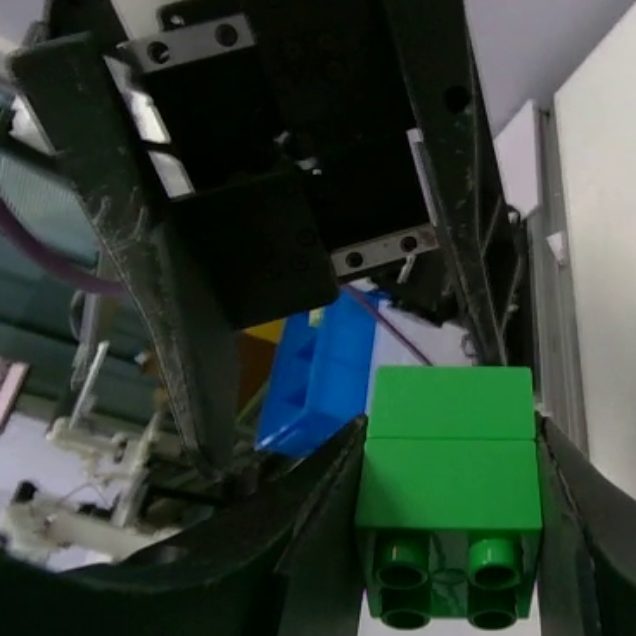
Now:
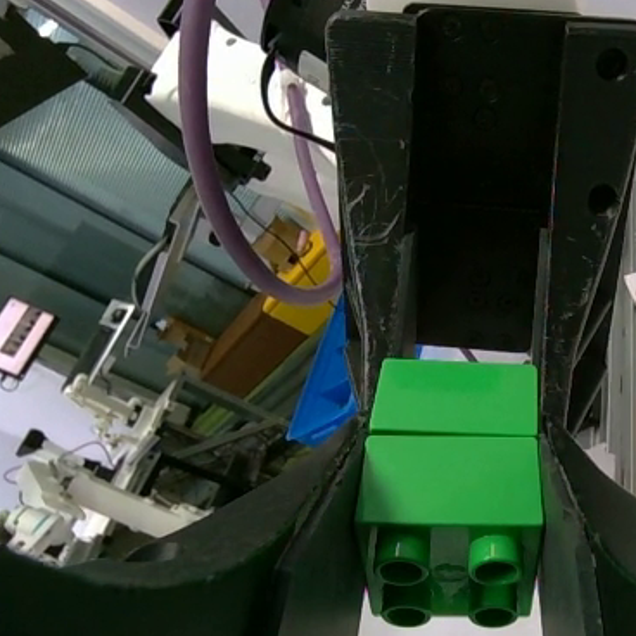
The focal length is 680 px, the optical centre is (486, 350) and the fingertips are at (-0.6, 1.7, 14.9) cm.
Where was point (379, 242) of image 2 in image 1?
[133, 242]
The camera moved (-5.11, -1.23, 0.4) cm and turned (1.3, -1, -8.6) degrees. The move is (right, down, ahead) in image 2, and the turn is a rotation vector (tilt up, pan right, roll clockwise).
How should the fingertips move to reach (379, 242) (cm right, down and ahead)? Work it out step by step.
Same point in image 1: (133, 242)
Lens distortion: small
Without the rotation = (133, 242) rotated by (-1.3, 1, 8.6) degrees = (168, 209)
Parallax in x = 168 - 379 = -211 px
Pixels from centre = 168 - 486 = -318 px
Depth = (focal length * move right - pixels from centre * move ahead) / parallax = (680 * (-5.11) - (-318) * 0.4) / (-211) = (-3474.8 - (-127.2)) / (-211) = -3347.6 / (-211) = 15.9 cm
Right of the camera = (x - centre x) * depth / focal length = (379 - 486) * 15.9 / 680 = -2.5 cm
Down from the camera = (y - centre y) * depth / focal length = (242 - 350) * 15.9 / 680 = -2.5 cm
Offset = (right, down, depth) - fingertips = (-2.5, -2.5, 15.9) - (-0.6, 1.7, 14.9) = (-1.9, -4.2, 1.0) cm
Would the fingertips close on that exact spot? no
